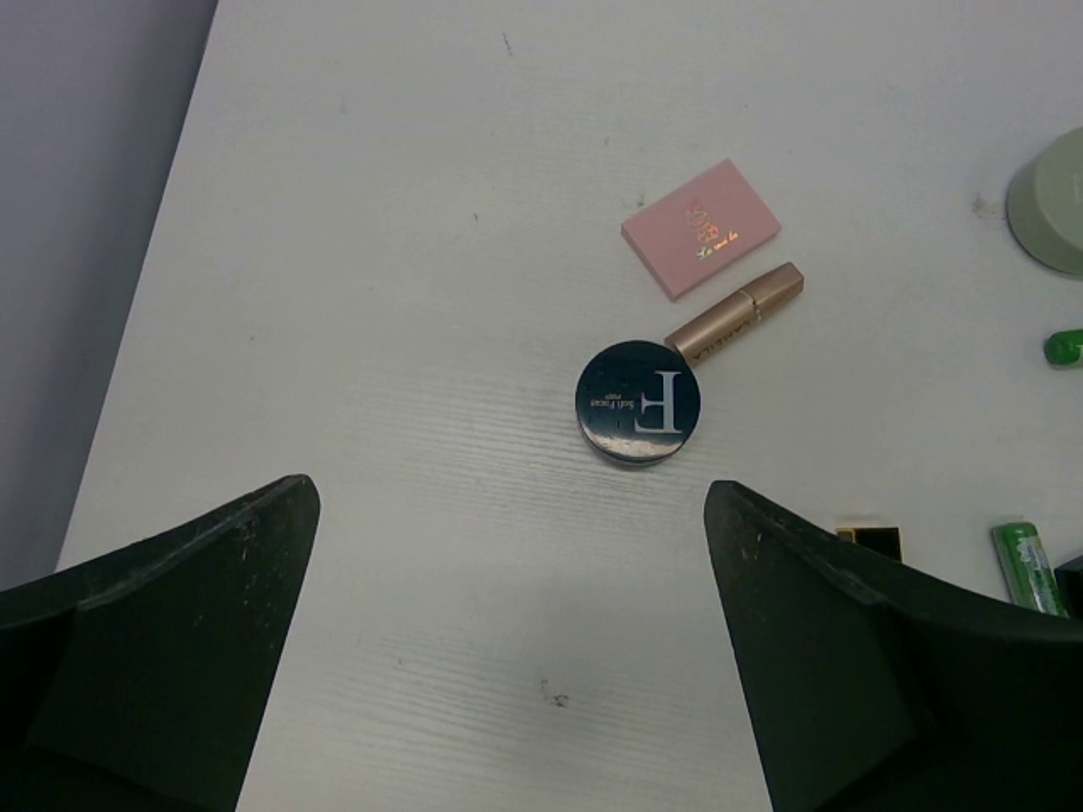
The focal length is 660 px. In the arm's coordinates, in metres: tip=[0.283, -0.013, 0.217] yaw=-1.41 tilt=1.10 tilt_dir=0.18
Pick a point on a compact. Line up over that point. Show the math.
Compact: at (637, 393)
Where the gripper would land: (539, 533)
Offset right in the picture ~ 0.050 m
Offset up in the picture ~ 0.069 m
Picture right, in the arm's axes = (cos(yaw), sin(yaw)) = (cos(-1.41), sin(-1.41)) = (0.160, -0.987)
Picture up, in the arm's axes = (-sin(yaw), cos(yaw)) = (0.987, 0.160)
Move = offset right * picture right + offset up * picture up = 0.050 * (0.160, -0.987) + 0.069 * (0.987, 0.160) = (0.076, -0.038) m
Goal = tip + move = (0.283, -0.013) + (0.076, -0.038) = (0.359, -0.051) m
Distance to move = sqrt(0.076**2 + (-0.038)**2) = 0.085 m
Lined up to begin with (within 0.02 m)? 0.085 >= 0.02, so no
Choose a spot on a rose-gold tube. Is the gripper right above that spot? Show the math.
Rose-gold tube: at (765, 295)
Where the gripper would land: (539, 533)
Offset right in the picture ~ 0.119 m
Offset up in the picture ~ 0.123 m
Picture right, in the arm's axes = (cos(yaw), sin(yaw)) = (cos(-1.41), sin(-1.41)) = (0.160, -0.987)
Picture up, in the arm's axes = (-sin(yaw), cos(yaw)) = (0.987, 0.160)
Move = offset right * picture right + offset up * picture up = 0.119 * (0.160, -0.987) + 0.123 * (0.987, 0.160) = (0.140, -0.098) m
Goal = tip + move = (0.283, -0.013) + (0.140, -0.098) = (0.423, -0.111) m
Distance to move = sqrt(0.140**2 + (-0.098)**2) = 0.171 m
Lined up (within 0.02 m)? 0.171 >= 0.02, so no
